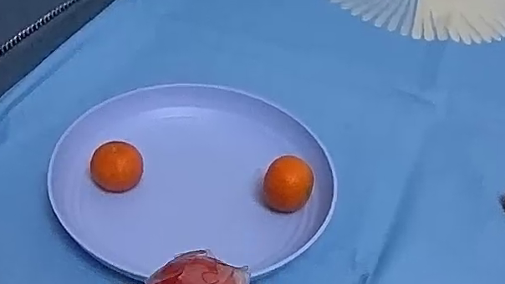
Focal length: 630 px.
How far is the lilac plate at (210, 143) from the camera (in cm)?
43.2
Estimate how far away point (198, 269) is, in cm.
13.6
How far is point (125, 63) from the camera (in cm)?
56.6
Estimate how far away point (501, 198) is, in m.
0.446
